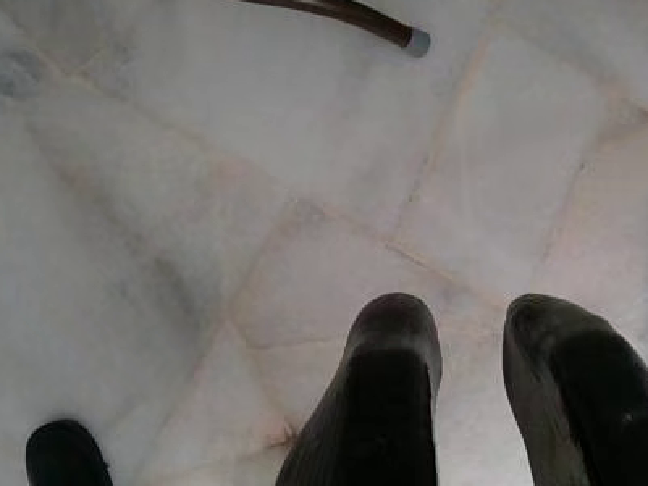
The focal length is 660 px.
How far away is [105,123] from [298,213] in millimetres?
225

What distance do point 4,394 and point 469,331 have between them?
18.44 inches

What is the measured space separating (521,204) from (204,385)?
14.38 inches

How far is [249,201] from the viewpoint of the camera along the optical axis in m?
0.68

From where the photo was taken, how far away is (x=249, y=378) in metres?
0.66

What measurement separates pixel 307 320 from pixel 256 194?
0.459 ft

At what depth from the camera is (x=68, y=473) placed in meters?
0.63

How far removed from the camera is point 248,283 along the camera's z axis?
67.0cm

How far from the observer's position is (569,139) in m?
0.65

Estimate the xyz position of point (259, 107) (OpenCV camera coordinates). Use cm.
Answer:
(-6.5, -13.9, 69.7)

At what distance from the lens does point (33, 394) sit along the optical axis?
0.68 meters

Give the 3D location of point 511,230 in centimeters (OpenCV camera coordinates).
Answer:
(18.9, -1.2, 64.2)

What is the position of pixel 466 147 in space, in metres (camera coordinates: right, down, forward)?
(0.146, -0.096, 0.661)

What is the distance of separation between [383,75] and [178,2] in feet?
0.77

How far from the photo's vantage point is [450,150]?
66.2 centimetres

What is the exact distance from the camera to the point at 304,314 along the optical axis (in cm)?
65.8

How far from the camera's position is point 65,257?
2.290 ft

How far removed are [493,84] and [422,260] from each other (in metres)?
0.20
